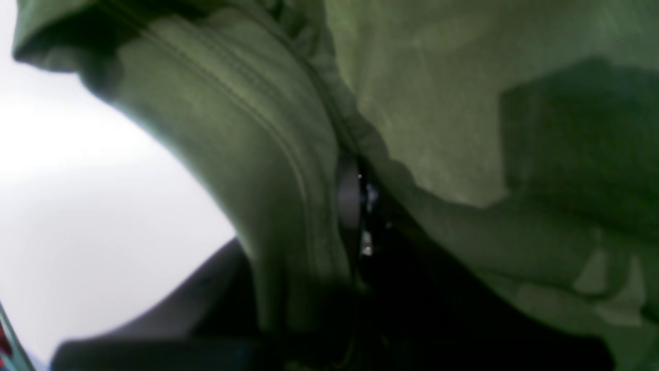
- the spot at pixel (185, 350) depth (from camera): 38 mm
